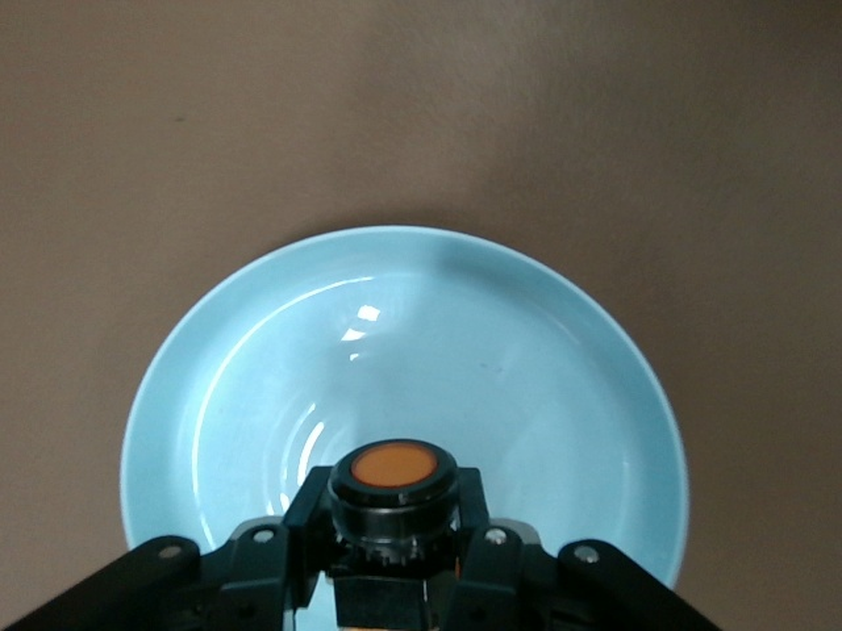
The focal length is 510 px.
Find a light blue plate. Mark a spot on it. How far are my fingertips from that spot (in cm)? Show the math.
Where the fingertips would meet: pixel (393, 513), depth ≈ 16.4 cm
Light blue plate: pixel (351, 338), depth ≈ 17.1 cm
Forward = object depth − fingertip depth = 17.1 − 16.4 = 0.7 cm
Right of the fingertips ≈ -1.4 cm
Down from the fingertips ≈ -5.6 cm
Distance = √(forward² + right² + down²) = √(0.7² + (-1.4)² + (-5.6)²) = 5.8 cm
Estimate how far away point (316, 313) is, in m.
0.17
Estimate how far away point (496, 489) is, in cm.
17.8
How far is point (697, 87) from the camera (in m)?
0.16
